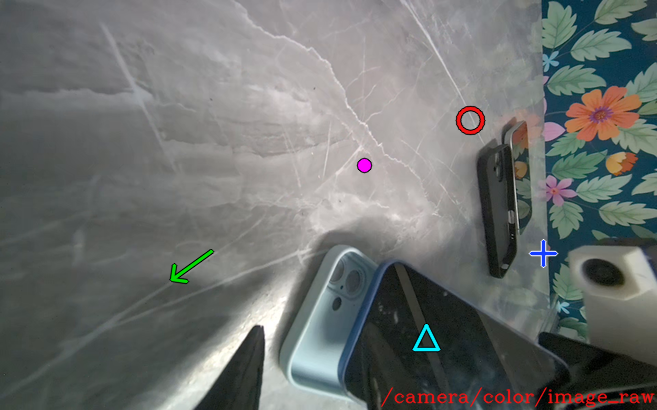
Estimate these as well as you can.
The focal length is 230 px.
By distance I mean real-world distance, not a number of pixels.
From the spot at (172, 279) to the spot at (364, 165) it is 12.3 centimeters.
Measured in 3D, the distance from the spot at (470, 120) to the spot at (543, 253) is 38.8 centimeters.
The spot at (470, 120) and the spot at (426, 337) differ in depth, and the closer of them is the spot at (426, 337).
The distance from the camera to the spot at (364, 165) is 15.5 centimeters.
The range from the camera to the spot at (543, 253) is 45.1 centimeters.
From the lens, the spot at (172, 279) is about 9.2 centimeters away.
